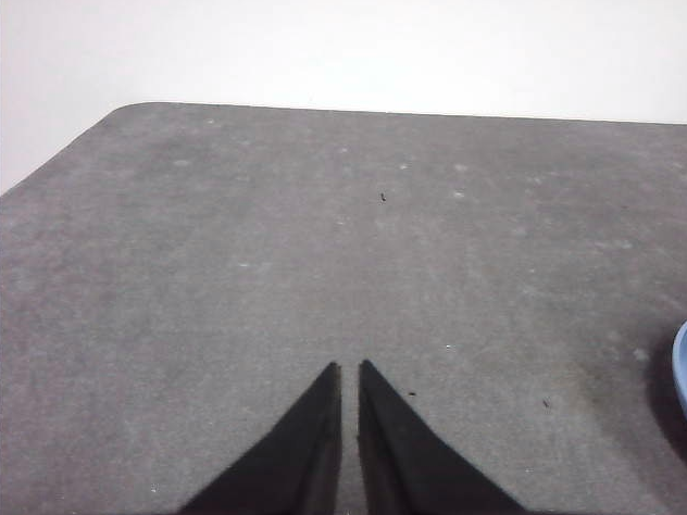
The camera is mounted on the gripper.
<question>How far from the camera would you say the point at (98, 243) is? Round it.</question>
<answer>0.39 m</answer>
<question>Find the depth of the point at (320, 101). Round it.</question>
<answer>0.70 m</answer>
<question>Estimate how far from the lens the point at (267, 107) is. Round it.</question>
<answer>0.71 m</answer>
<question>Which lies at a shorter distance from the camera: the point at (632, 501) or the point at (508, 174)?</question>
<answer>the point at (632, 501)</answer>
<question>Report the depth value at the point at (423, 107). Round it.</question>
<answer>0.71 m</answer>
